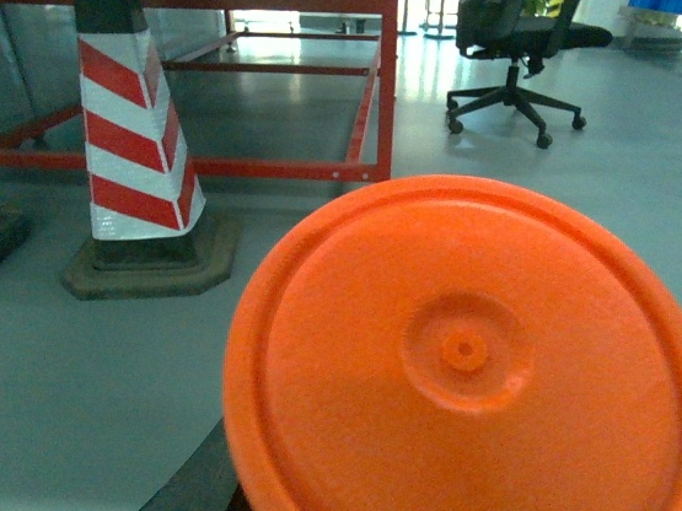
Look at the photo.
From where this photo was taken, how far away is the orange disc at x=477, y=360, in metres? 0.067 metres
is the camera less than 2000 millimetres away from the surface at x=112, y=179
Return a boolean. true
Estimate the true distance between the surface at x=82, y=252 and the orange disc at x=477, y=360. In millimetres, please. 1302 millimetres
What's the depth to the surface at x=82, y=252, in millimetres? 1206 millimetres
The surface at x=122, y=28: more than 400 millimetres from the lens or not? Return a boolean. true
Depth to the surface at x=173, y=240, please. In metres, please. 1.125 metres
